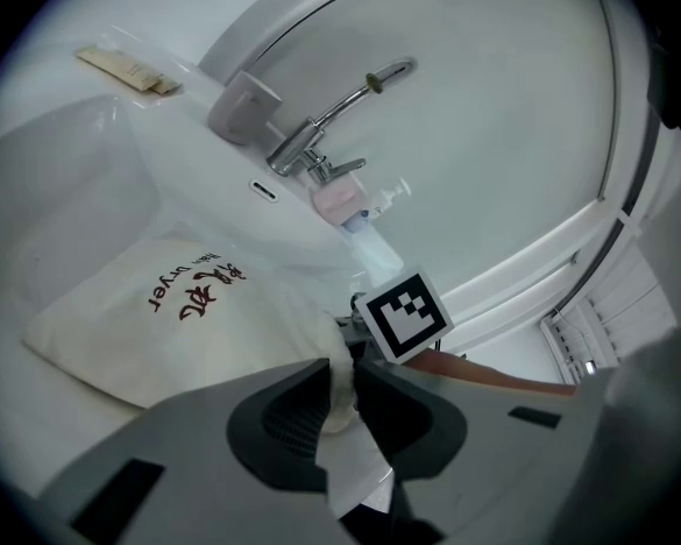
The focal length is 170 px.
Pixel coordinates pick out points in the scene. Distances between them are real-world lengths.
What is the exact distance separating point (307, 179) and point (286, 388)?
378mm

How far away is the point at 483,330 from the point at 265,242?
2424 mm

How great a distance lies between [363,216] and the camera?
0.377m

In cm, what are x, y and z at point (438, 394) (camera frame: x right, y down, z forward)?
(3.9, 4.9, 5.6)

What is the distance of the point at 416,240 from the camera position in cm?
72.9

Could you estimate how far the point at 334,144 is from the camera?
1.378ft

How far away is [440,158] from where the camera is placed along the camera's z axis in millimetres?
464

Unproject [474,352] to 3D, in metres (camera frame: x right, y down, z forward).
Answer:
(2.386, 1.420, 2.513)

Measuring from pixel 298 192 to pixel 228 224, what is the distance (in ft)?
0.455

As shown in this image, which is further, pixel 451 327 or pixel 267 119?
pixel 267 119

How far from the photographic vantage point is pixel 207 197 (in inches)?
9.28

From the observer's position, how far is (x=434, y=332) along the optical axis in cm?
12.8

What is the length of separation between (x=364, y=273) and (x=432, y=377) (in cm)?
36.9

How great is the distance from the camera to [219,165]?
0.213 meters

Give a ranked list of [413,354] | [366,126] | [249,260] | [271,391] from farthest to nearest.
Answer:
[366,126]
[249,260]
[413,354]
[271,391]

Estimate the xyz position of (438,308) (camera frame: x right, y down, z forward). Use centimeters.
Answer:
(8.0, 2.9, 13.0)

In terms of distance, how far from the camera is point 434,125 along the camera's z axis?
385mm

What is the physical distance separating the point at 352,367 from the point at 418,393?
50 millimetres

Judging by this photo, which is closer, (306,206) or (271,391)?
(271,391)

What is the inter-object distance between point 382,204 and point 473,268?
1.004 metres

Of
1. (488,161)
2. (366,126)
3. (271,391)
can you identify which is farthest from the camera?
(488,161)

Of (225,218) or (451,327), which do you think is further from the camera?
(225,218)

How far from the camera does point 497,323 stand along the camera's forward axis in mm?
1615
